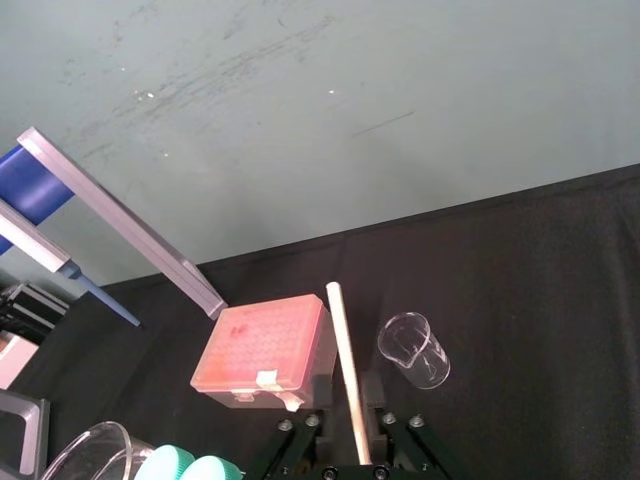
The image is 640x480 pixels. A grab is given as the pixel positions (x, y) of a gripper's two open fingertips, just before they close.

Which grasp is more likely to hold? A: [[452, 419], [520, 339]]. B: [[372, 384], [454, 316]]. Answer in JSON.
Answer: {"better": "B", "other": "misses"}

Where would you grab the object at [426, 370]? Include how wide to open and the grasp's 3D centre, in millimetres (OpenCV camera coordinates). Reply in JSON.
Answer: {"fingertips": [[385, 379], [451, 331]], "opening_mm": 61, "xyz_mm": [71, 82, 295]}

